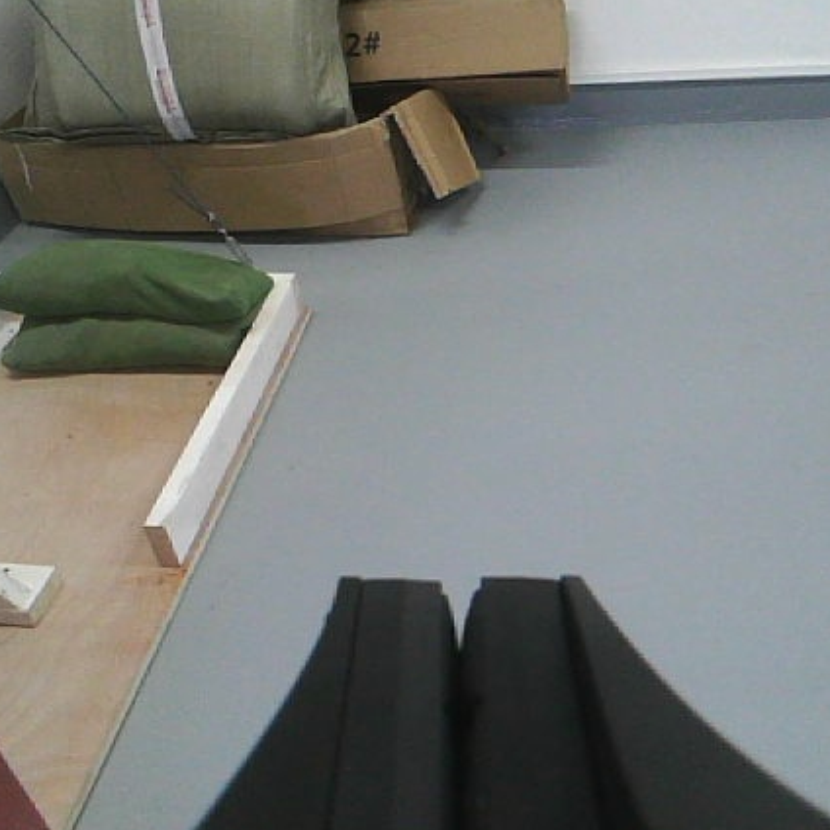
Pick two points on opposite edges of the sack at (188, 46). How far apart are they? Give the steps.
True span ≈ 59.1 cm
Edge pixels: (36, 46), (339, 46)
Span in pixels = 339 − 36 = 303 px
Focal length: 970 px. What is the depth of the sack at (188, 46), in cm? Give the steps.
Distance from the camera = focal length × true span / span in pixels = 970 × 59.1 / 303 = 189.2 cm
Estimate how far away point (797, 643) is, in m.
1.188
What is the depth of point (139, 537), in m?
1.410
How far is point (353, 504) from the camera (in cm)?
145.2
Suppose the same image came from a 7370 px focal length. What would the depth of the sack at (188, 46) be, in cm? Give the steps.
Distance from the camera = focal length × true span / span in pixels = 7370 × 59.1 / 303 = 1437.5 cm
